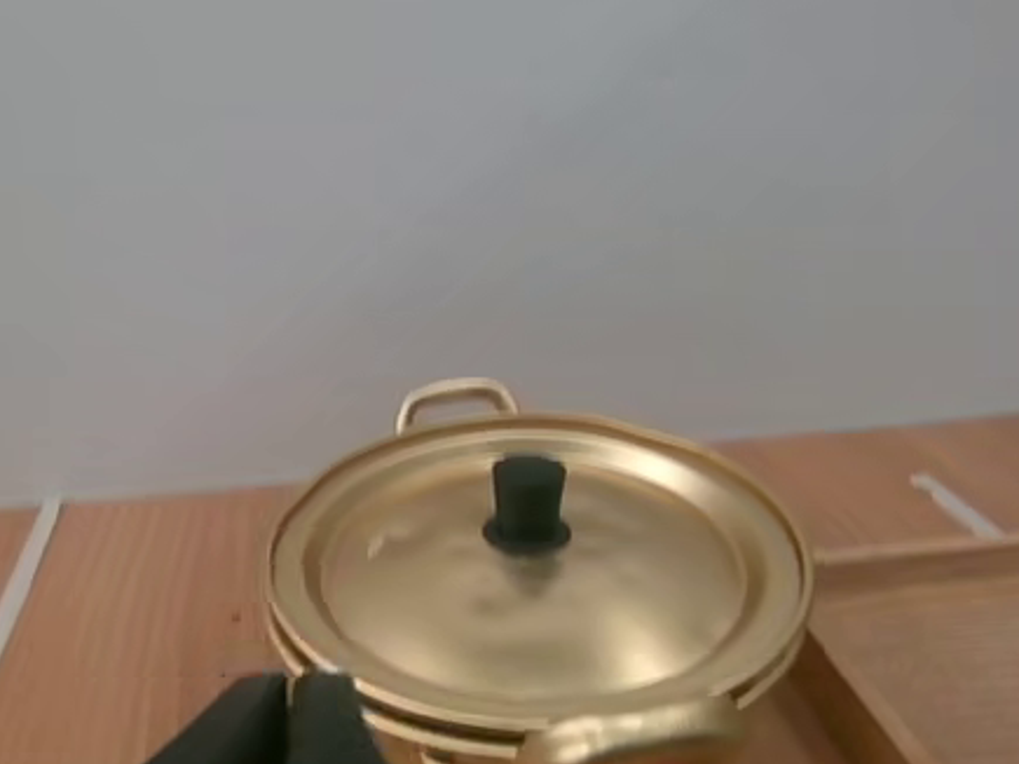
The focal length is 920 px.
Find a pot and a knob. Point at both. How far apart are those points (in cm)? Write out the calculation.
Pot: at (561, 739), depth ~ 19.9 cm
Knob: at (528, 505), depth ~ 27.3 cm
Gap across the image ~ 5.0 cm
Depth gap = 27.3 - 19.9 = 7.4 cm
Distance = sqrt(gap across the image**2 + depth gap**2) = sqrt(5.0**2 + 7.4**2) = 8.9 cm
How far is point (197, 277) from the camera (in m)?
0.439
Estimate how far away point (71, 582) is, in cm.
42.3
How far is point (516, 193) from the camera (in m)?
0.432
